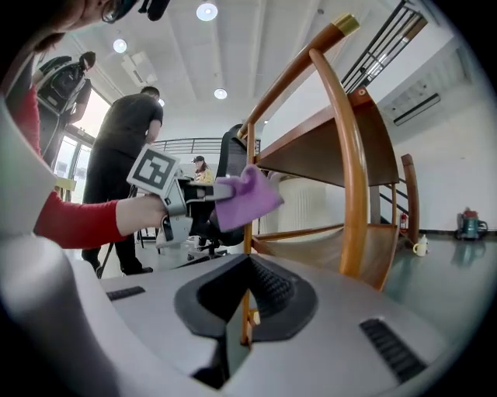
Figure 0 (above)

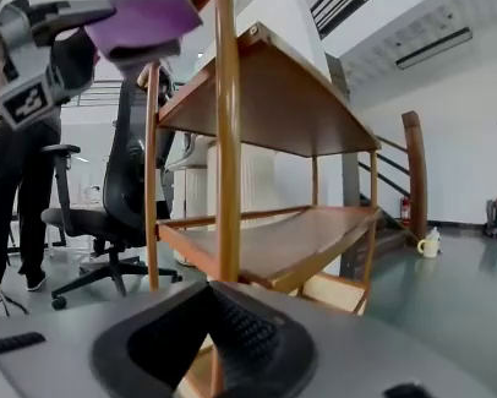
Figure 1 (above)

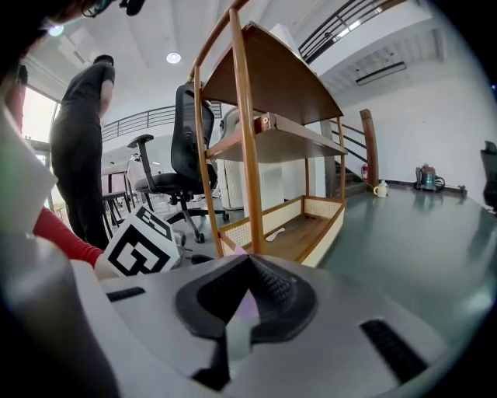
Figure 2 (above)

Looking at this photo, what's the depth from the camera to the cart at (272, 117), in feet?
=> 0.5
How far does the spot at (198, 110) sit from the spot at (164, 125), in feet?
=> 16.3
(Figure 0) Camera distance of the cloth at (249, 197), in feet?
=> 0.9
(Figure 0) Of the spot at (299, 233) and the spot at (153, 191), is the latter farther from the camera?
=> no
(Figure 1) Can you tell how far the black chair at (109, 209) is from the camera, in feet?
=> 1.7
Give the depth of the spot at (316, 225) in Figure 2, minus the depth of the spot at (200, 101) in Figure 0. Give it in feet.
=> -12.8
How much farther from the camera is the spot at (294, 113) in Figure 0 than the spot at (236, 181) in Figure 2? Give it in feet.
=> 0.7
